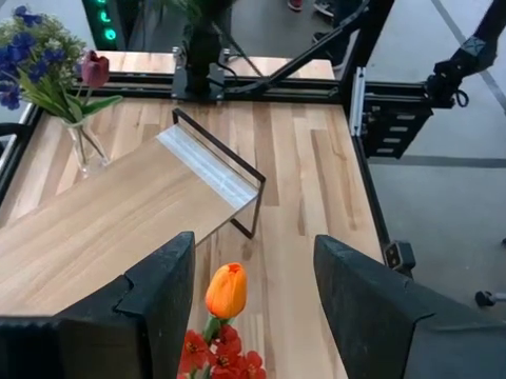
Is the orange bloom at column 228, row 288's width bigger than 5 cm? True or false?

False

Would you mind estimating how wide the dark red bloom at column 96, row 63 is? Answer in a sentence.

I'd estimate 3.2 cm.

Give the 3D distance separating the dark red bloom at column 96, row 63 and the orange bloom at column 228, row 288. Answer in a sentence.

It's about 33.2 cm.

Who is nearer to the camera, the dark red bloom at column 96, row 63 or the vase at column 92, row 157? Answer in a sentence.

I'd say the dark red bloom.

